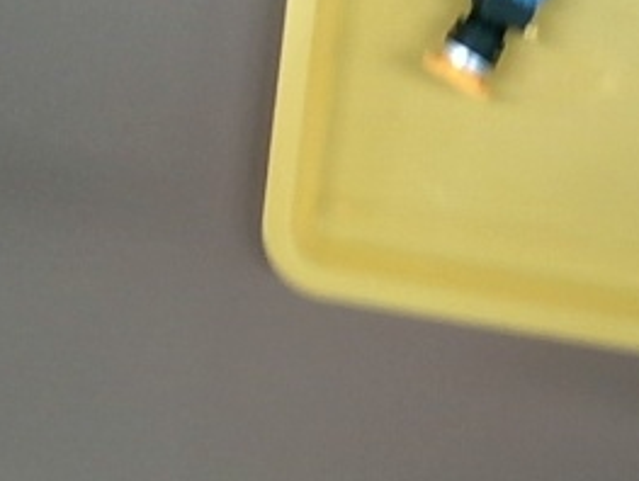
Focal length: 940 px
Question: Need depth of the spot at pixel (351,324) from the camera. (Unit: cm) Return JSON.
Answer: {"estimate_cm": 53.8}

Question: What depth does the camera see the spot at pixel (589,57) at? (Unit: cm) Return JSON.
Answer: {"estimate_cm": 47.3}

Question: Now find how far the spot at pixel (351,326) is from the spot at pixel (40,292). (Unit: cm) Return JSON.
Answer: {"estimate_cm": 18.2}

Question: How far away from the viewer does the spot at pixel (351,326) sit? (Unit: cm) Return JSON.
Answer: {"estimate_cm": 53.9}

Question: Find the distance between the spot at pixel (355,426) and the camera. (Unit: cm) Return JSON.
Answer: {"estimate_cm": 55.7}

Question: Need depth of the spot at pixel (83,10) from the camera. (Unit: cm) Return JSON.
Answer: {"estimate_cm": 50.8}

